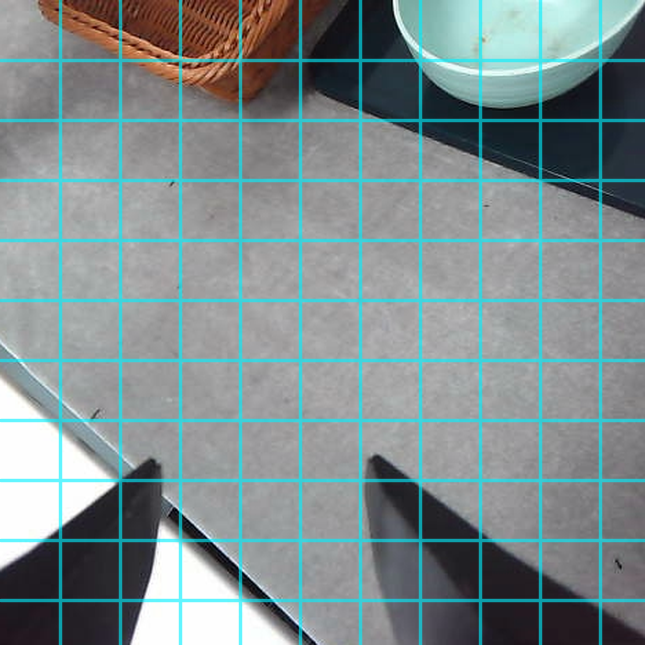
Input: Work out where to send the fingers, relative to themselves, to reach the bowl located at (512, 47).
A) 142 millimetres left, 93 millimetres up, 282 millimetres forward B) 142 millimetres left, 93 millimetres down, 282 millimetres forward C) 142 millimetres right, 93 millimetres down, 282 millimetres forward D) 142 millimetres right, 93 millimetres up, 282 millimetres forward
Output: D
